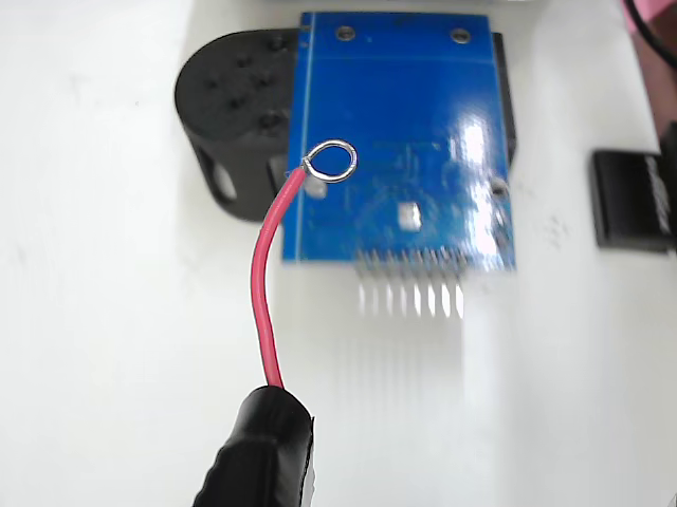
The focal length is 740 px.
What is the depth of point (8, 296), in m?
0.356
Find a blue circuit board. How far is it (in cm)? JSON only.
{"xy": [388, 83], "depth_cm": 29.8}
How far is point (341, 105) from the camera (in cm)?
29.6
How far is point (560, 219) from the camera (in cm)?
36.1
